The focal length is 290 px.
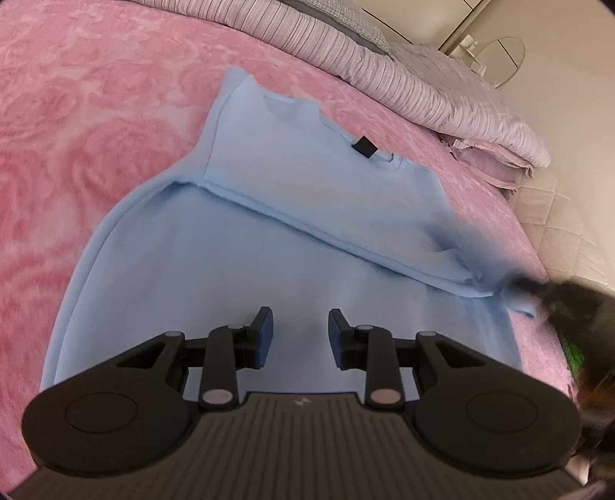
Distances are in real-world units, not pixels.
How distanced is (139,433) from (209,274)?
4.71 inches

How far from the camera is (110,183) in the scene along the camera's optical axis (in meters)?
0.164

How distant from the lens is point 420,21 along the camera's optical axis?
1.432 metres

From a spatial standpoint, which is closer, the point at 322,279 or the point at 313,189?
the point at 322,279

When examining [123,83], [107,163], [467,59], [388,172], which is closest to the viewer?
[107,163]

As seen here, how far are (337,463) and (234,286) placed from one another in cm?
13.0

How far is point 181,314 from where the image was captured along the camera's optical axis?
13.7cm

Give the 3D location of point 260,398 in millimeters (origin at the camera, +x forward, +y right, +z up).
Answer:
(62, -10, -35)

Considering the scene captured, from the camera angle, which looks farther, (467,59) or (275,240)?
(467,59)

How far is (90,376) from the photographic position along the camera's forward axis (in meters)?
0.056

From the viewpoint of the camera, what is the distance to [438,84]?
675 mm

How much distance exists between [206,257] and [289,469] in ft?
0.460

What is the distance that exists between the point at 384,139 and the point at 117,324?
508 millimetres

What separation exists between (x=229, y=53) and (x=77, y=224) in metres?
0.395

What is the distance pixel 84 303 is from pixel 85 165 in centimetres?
11.3

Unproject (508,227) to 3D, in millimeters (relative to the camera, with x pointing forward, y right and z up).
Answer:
(709, 620, 72)

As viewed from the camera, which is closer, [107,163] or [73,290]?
[73,290]

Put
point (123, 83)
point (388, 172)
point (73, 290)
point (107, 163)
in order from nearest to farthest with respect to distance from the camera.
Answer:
point (73, 290), point (107, 163), point (123, 83), point (388, 172)

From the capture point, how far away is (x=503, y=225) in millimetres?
684

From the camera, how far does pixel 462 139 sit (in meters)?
0.712

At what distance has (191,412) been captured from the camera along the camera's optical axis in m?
0.055

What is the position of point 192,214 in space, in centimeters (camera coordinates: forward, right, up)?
(17.7, -7.2, 2.4)

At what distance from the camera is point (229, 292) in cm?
15.9
